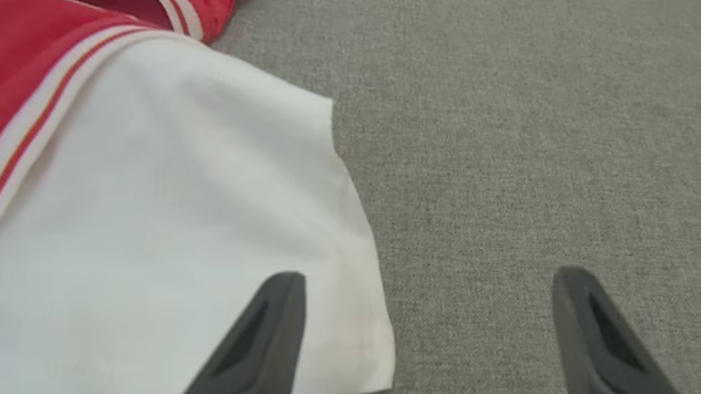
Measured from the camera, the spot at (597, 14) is 30cm away.
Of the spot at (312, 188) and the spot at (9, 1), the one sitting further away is the spot at (9, 1).
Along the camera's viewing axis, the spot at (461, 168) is 22cm out.
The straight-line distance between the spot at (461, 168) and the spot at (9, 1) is 15cm.
